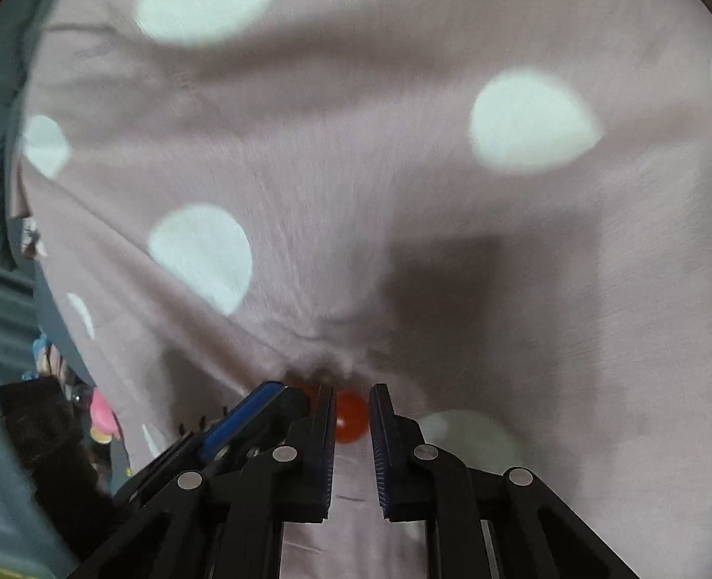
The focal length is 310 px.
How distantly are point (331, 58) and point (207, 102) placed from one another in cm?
7.4

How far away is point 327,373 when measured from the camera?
6.72 inches

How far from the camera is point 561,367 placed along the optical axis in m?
0.104

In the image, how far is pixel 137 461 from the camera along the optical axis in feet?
0.999

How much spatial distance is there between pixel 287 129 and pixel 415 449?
16.4 cm

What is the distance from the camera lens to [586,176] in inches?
3.65

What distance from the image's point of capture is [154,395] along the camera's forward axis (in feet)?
0.661

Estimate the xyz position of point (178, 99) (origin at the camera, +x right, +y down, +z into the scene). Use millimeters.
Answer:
(-101, -113, 135)

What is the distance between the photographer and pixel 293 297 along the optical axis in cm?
16.6

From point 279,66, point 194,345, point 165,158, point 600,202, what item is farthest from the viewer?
point 194,345

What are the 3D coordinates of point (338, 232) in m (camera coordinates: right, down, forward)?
(-0.009, -0.028, 0.154)

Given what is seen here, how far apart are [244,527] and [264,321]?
0.132 m

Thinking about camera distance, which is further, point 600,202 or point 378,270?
point 378,270

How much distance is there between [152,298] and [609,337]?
0.261 metres

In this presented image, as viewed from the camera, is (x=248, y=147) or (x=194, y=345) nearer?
(x=248, y=147)

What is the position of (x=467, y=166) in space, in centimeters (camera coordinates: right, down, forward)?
(5.2, -5.8, 13.2)

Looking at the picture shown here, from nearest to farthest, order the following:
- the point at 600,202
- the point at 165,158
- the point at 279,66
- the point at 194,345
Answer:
the point at 600,202 → the point at 279,66 → the point at 165,158 → the point at 194,345

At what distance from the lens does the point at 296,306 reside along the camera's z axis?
0.166 m

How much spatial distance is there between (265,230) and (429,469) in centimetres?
14.3

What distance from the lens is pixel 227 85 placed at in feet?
0.432

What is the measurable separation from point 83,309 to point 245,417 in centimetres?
21.2

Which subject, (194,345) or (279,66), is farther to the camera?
(194,345)

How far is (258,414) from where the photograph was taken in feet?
0.429
